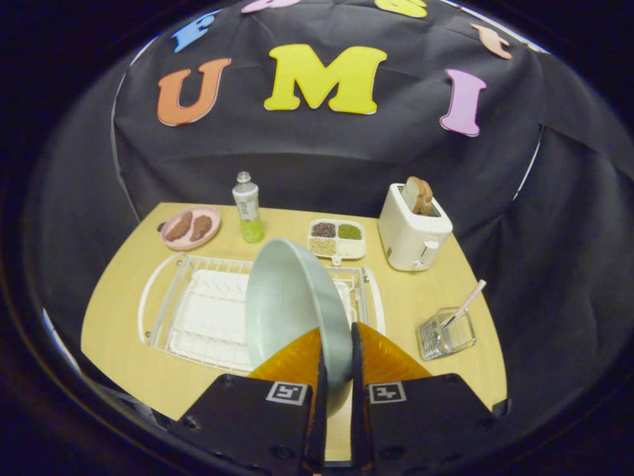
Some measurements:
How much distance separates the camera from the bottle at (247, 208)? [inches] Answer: 19.9 in.
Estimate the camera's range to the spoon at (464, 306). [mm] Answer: 294 mm.
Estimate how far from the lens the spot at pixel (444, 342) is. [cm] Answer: 28.5 cm.
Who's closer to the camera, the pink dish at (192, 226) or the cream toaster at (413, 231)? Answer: The cream toaster.
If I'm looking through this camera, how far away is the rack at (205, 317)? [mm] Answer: 373 mm.
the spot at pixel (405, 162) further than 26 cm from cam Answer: Yep.
